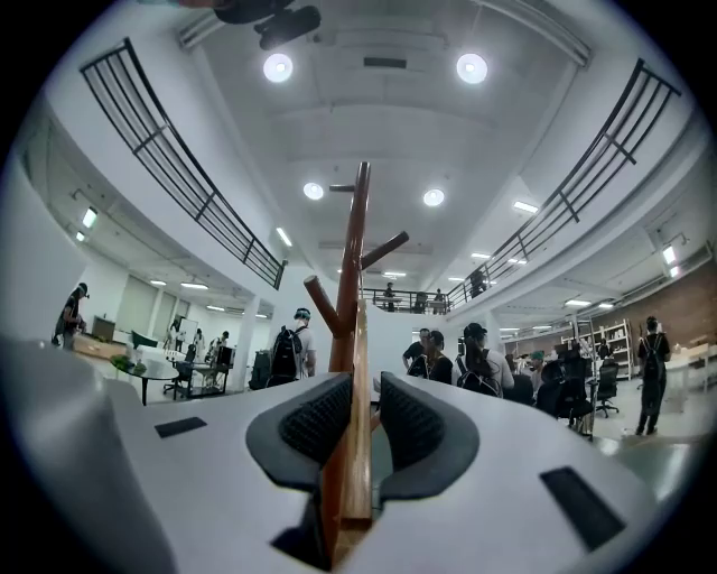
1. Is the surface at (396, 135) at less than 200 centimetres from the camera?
no
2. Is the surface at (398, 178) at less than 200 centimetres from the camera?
no
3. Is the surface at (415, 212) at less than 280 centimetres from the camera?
no
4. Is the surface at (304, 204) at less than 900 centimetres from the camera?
yes
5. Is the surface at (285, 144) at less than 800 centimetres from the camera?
yes
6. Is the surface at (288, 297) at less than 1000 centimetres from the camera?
yes
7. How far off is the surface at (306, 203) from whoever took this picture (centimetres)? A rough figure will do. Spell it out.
five hundred twenty-one centimetres
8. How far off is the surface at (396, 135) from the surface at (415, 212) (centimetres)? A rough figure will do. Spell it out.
two hundred fifty-six centimetres
